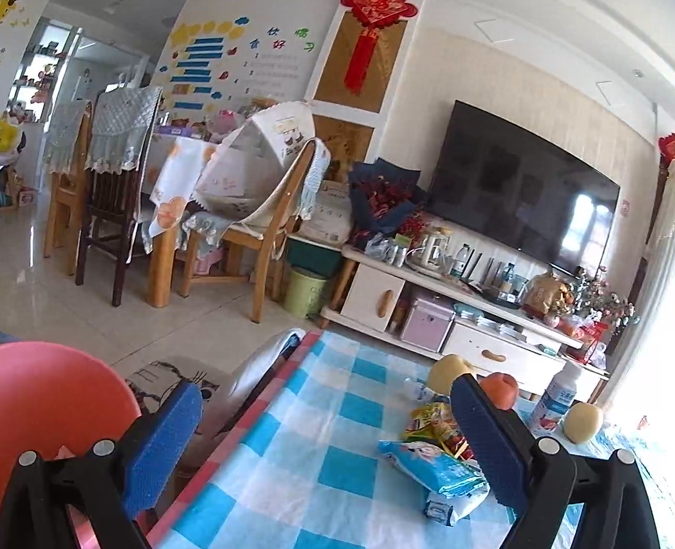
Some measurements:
* **viewer distance to the surface at (213, 108) (feet):** 6.3
* **the surface at (258, 102) range from camera (feet):** 5.5
* **depth at the surface at (547, 114) (feet):** 4.8
* **the surface at (303, 334) depth value (feet):** 1.8
